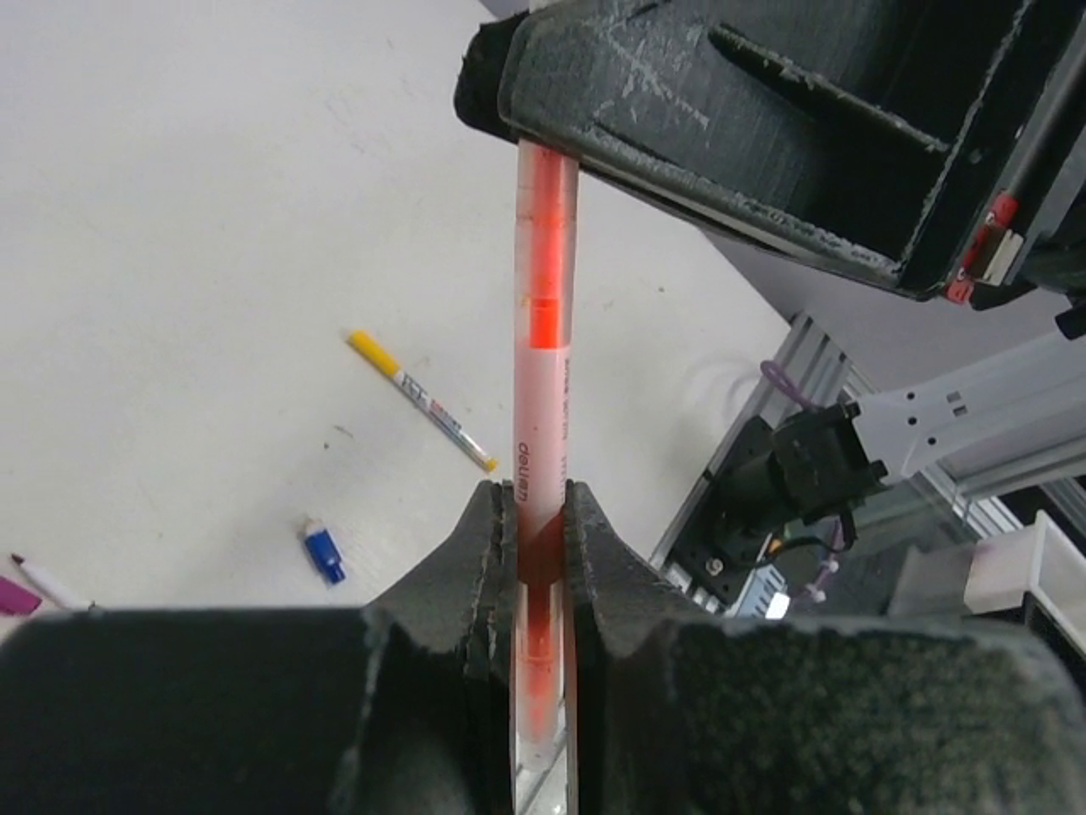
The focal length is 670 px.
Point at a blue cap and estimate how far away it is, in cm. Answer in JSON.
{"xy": [323, 550], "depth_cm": 40.4}
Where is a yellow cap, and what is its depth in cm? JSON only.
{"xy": [360, 340], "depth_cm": 47.9}
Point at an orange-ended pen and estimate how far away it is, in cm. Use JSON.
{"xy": [548, 174], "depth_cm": 10.5}
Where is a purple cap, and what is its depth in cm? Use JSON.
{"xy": [17, 601], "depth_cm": 32.6}
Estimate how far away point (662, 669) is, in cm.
4.2
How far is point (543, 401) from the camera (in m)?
0.117
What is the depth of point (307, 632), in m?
0.033
